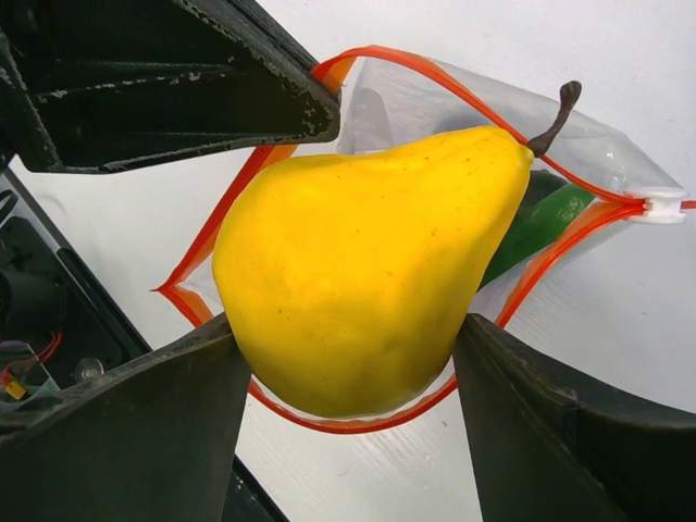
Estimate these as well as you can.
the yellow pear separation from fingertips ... 5cm
